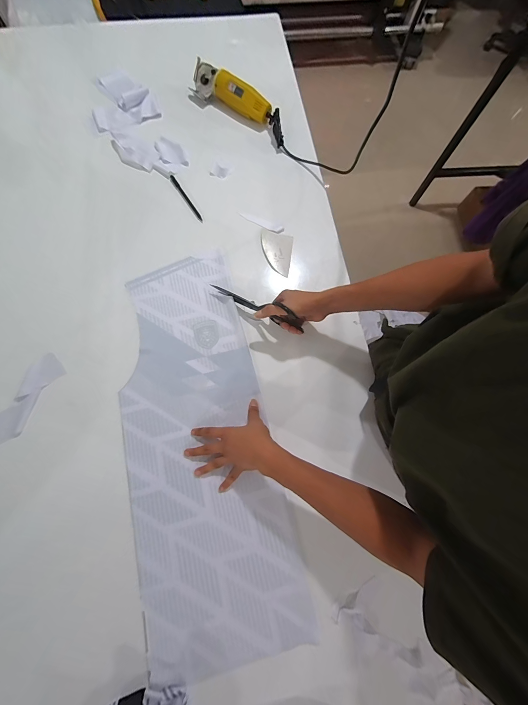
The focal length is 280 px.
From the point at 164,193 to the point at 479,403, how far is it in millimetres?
802

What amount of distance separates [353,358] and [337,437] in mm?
171

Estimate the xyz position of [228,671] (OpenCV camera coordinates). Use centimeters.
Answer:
(-5.7, 50.4, 44.1)

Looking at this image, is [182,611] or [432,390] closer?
[432,390]

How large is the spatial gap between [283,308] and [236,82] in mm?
698

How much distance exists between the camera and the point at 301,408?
0.566 meters

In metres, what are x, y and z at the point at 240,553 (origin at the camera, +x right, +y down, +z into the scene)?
(-0.040, 0.352, 0.488)

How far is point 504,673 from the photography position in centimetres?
22.5

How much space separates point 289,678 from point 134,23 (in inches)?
69.64

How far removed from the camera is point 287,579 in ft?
1.577

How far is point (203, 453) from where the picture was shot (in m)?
0.515

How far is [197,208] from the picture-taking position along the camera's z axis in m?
0.700

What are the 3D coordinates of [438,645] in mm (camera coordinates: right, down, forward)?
(175, 294, 279)

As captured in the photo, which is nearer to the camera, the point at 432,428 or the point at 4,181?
the point at 432,428

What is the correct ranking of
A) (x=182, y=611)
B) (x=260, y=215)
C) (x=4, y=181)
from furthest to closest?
1. (x=4, y=181)
2. (x=260, y=215)
3. (x=182, y=611)

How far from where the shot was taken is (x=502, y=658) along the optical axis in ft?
0.751

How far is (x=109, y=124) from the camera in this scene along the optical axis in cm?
77.9

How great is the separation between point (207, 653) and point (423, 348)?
574 millimetres

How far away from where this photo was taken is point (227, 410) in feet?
1.819

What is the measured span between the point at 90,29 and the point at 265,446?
4.935ft

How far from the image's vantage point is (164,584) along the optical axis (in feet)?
1.527

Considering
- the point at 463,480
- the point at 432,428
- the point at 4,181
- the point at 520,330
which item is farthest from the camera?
the point at 4,181
